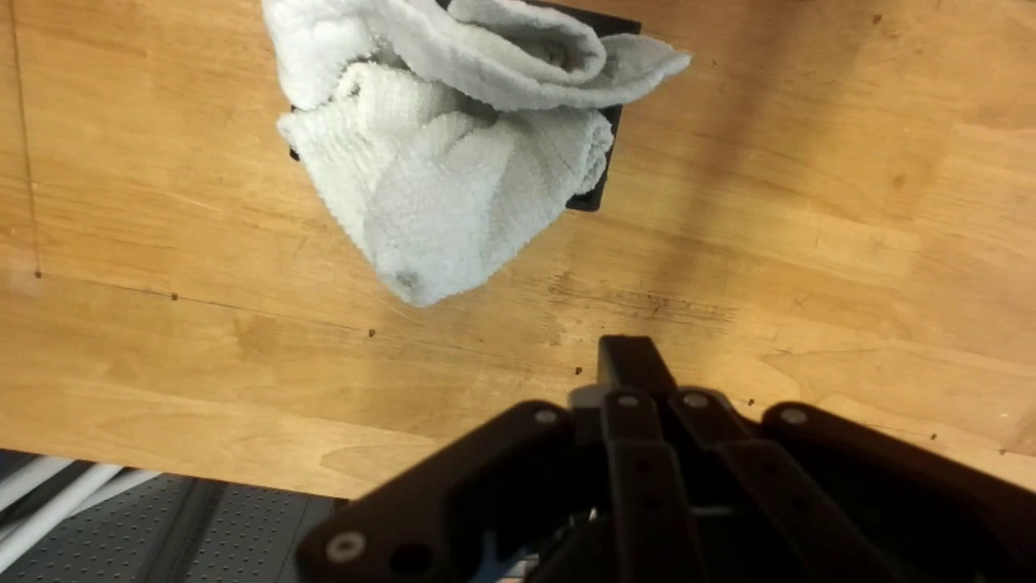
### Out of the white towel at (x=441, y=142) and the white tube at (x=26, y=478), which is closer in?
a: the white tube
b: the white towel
b

